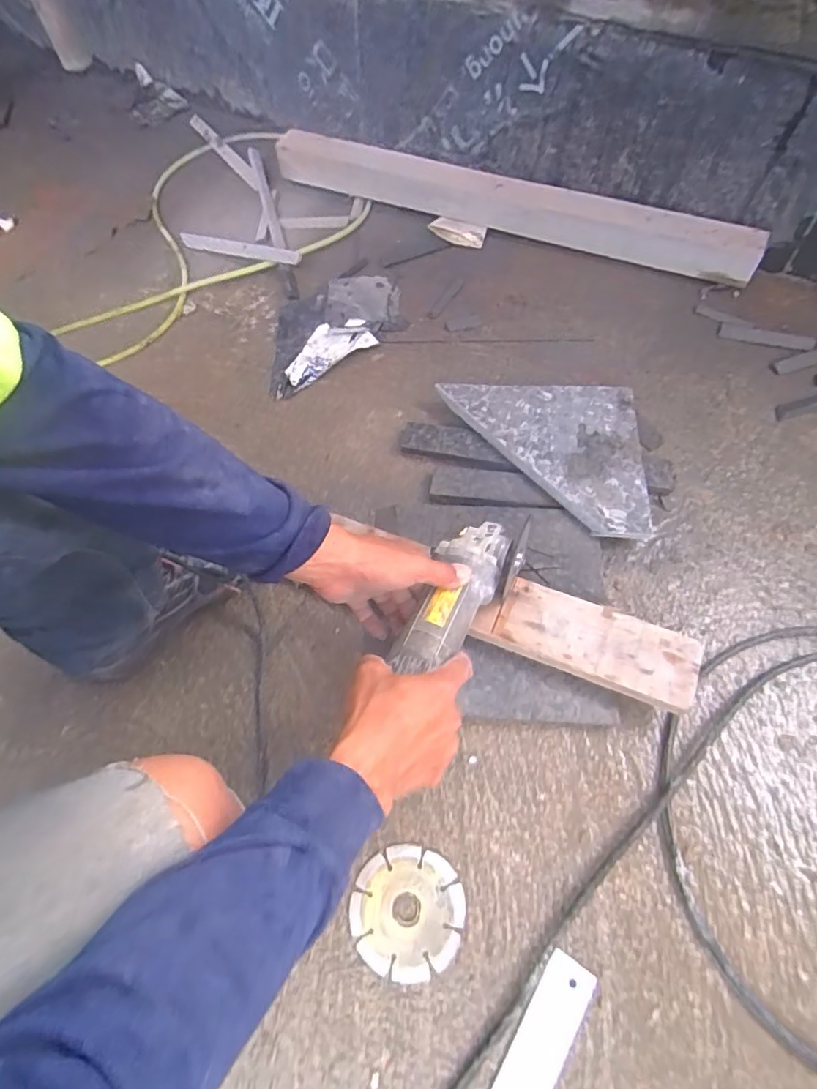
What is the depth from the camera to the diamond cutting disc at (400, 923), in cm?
50.9
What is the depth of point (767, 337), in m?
0.83
